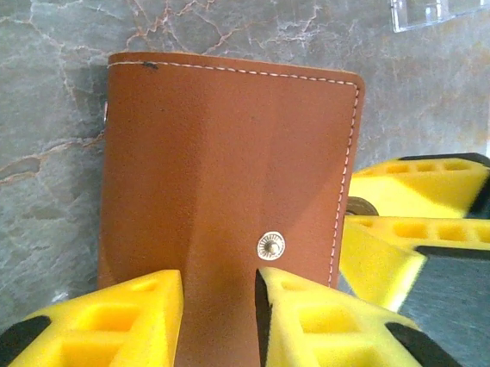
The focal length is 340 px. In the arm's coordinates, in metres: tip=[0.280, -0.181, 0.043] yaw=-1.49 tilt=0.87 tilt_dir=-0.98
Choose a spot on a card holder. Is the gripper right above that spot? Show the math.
Card holder: pixel (223, 152)
Going straight down, the gripper lands at: (208, 283)
Offset right in the image ≈ 0.003 m
Offset up in the image ≈ 0.037 m
Image right, in the arm's axes = (cos(yaw), sin(yaw)) = (cos(-1.49), sin(-1.49)) = (0.081, -0.997)
Image up, in the arm's axes = (-sin(yaw), cos(yaw)) = (0.997, 0.081)
Move = offset right × image right + offset up × image up = 0.003 × (0.081, -0.997) + 0.037 × (0.997, 0.081) = (0.037, 0.000) m
New position = tip + move = (0.280, -0.181) + (0.037, 0.000) = (0.317, -0.181) m
Distance to move = √(0.037² + 0.000²) = 0.037 m
Lined up (within 0.02 m)? 0.037 ≥ 0.02, so no
